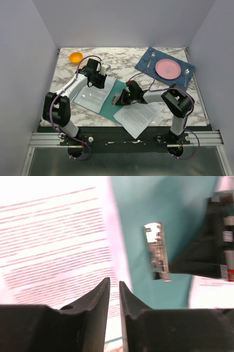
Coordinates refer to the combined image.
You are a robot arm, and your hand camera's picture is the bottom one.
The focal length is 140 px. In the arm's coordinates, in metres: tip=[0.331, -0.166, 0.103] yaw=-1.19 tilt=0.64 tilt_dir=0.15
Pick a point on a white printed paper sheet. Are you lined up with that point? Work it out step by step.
White printed paper sheet: pixel (55, 238)
Where the gripper would land if it went straight down: (105, 264)
Error right in the picture ≈ -0.071 m
Error up in the picture ≈ 0.043 m
Picture right, in the arm's axes = (cos(yaw), sin(yaw)) = (cos(-1.19), sin(-1.19)) = (0.372, -0.928)
Picture up, in the arm's axes = (-sin(yaw), cos(yaw)) = (0.928, 0.372)
Move = error right × picture right + error up × picture up = -0.071 × (0.372, -0.928) + 0.043 × (0.928, 0.372) = (0.013, 0.082) m
New position = tip + move = (0.331, -0.166) + (0.013, 0.082) = (0.344, -0.084) m
Distance to move = √(0.013² + 0.082²) = 0.083 m
Lined up (within 0.02 m)? 0.083 ≥ 0.02, so no
